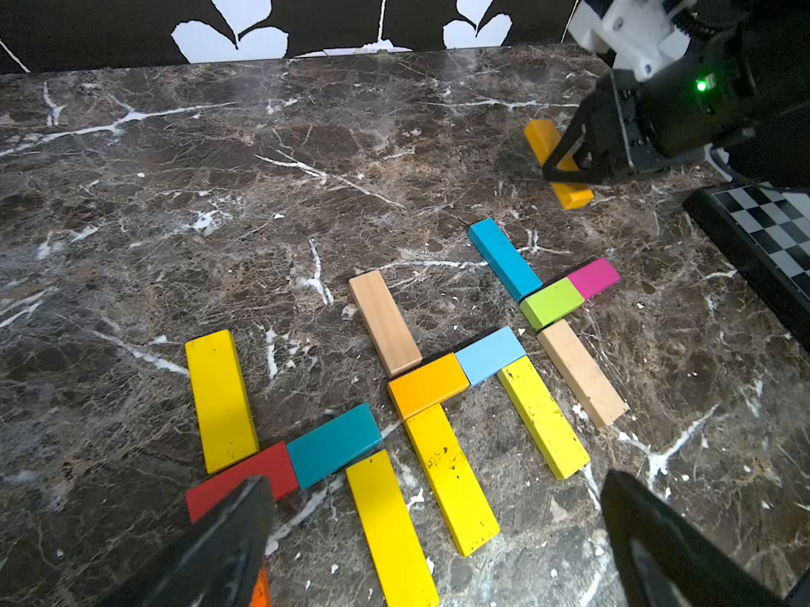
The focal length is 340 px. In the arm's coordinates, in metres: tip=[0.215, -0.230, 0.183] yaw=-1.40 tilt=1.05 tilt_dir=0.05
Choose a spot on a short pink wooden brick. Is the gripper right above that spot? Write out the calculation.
Short pink wooden brick: at (593, 275)
Going straight down, the gripper lands at: (385, 511)
Error right in the picture: about 0.205 m
Error up in the picture: about 0.202 m
Picture right, in the arm's axes = (cos(yaw), sin(yaw)) = (cos(-1.40), sin(-1.40)) = (0.170, -0.985)
Picture up, in the arm's axes = (-sin(yaw), cos(yaw)) = (0.985, 0.170)
Move = error right * picture right + error up * picture up = 0.205 * (0.170, -0.985) + 0.202 * (0.985, 0.170) = (0.234, -0.168) m
Goal = tip + move = (0.215, -0.230) + (0.234, -0.168) = (0.449, -0.398) m
Length of the move = sqrt(0.234^2 + (-0.168)^2) = 0.288 m
Lined up (within 0.02 m)? 0.288 >= 0.02, so no
